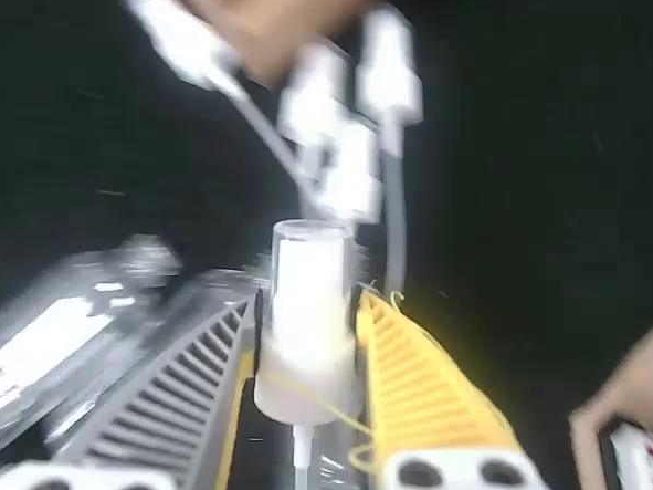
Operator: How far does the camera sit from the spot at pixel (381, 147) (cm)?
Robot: 23.9 cm
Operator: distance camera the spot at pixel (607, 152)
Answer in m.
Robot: 0.241 m
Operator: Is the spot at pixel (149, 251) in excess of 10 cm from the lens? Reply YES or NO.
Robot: YES
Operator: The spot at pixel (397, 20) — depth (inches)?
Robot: 9.7 in
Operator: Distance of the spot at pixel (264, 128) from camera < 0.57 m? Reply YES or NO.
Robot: YES
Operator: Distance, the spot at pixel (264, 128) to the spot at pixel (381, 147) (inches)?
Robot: 2.3 in
